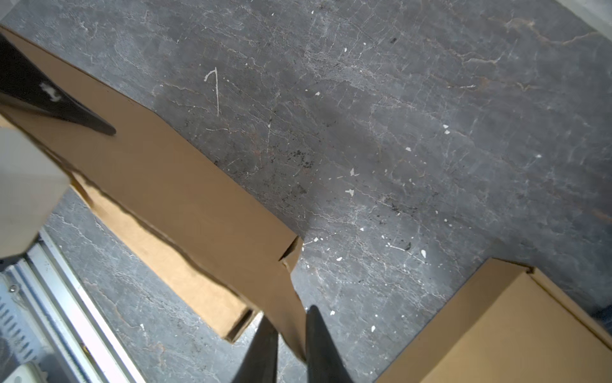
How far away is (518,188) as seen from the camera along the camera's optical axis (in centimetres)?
25.8

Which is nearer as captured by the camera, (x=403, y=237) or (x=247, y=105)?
(x=403, y=237)

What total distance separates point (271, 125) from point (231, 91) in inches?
3.04

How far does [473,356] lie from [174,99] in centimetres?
45.7

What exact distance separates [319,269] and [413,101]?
238mm

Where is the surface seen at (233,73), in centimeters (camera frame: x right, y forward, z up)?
(-8.5, 31.1, 16.0)

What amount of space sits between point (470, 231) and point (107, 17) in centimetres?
60.2

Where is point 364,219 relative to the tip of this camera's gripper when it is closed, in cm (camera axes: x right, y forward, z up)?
(9.2, 17.9, 1.8)

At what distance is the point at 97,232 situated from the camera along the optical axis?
309 millimetres

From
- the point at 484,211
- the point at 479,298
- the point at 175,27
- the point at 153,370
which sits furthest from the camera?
the point at 175,27

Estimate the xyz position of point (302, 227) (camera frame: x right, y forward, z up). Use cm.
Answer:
(1.3, 27.9, -4.3)

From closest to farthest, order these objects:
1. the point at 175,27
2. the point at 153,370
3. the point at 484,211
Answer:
the point at 484,211 < the point at 153,370 < the point at 175,27

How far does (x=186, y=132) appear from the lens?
1.016ft

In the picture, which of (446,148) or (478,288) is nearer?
(478,288)

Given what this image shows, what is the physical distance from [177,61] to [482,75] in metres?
0.421

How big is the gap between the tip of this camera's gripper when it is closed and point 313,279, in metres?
0.188

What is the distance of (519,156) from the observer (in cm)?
26.2

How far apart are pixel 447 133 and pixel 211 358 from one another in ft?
1.325

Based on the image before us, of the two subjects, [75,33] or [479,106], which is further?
[75,33]

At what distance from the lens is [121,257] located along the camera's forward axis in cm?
30.1

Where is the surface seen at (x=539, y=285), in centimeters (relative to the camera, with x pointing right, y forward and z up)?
(23.5, 20.4, -8.3)

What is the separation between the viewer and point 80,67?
1.115ft

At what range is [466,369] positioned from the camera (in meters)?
0.204

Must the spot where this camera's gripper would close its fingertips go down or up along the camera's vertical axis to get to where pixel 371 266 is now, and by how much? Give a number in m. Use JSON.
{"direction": "down", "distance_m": 0.037}

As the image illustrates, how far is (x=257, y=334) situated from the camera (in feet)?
0.242

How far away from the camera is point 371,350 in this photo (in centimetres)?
25.8

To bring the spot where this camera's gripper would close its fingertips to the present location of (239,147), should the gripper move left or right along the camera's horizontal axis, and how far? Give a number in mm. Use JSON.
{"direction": "left", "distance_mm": 72}
